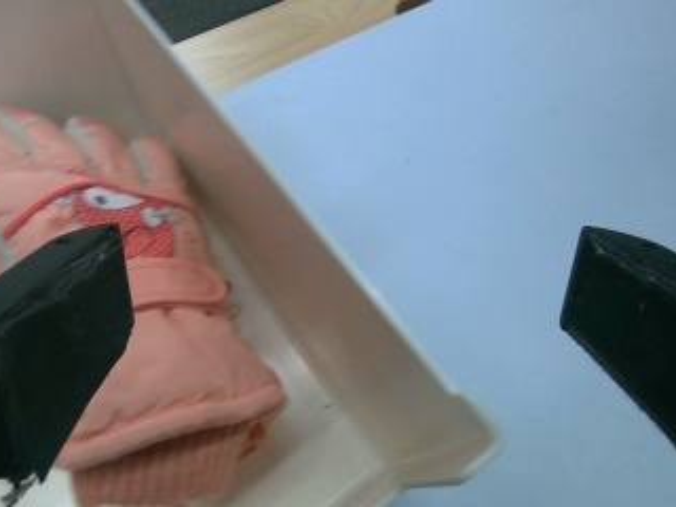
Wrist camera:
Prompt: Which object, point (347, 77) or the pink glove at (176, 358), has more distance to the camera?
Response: Farther: point (347, 77)

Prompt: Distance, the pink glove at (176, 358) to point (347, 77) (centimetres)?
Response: Somewhere around 27.8 cm.

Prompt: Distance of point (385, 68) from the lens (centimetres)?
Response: It's about 37.7 cm away.

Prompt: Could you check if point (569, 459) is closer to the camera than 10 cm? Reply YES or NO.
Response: NO

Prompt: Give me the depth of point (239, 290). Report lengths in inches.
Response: 10.8 in from the camera.

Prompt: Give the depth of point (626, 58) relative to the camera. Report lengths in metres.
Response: It's 0.401 m away.

